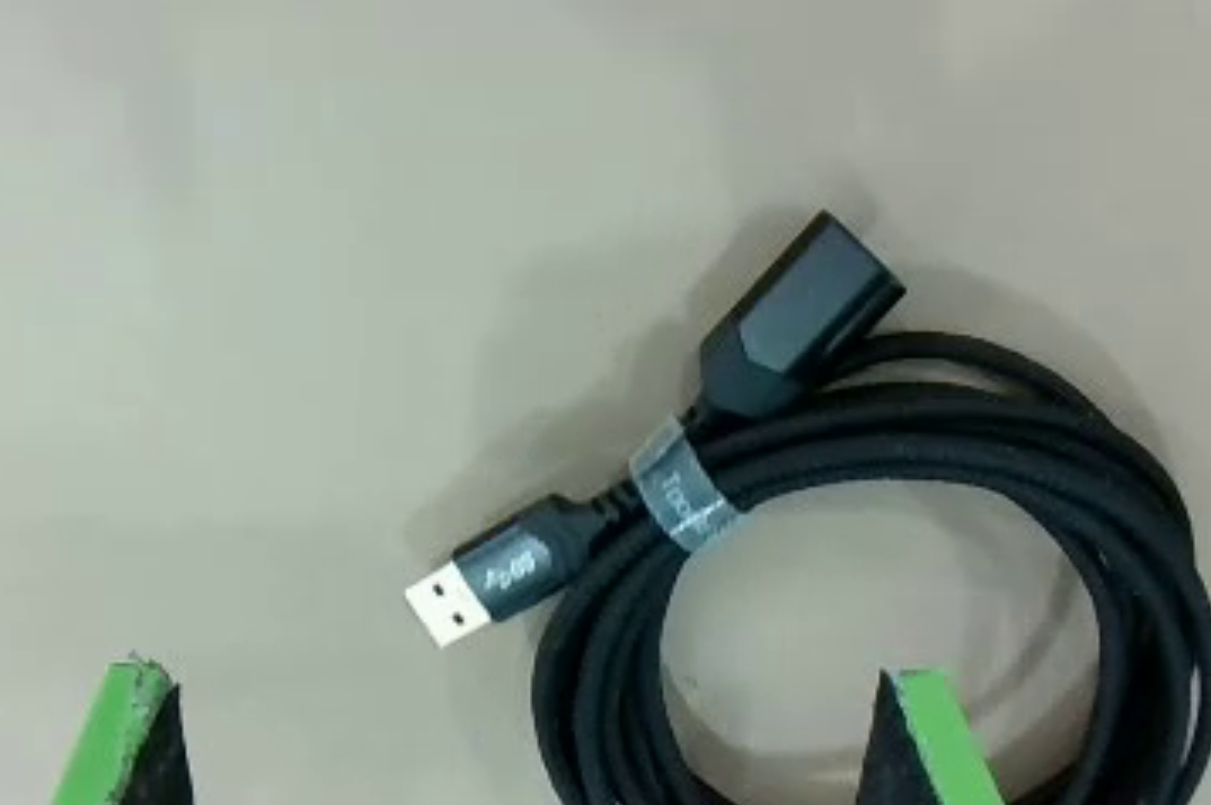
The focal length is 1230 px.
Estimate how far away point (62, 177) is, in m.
0.198
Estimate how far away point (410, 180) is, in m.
0.192
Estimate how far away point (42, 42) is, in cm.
19.0
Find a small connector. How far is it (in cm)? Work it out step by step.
Position in the image: (509, 569)
Endpoints: (490, 533), (531, 603)
Span in the image = √((531 − 490)² + (603 − 533)²) = 81 px
Real span ≈ 1.3 cm
Depth = focal length × real span / span in the image = 1230 × 1.3 / 81 = 19.7 cm
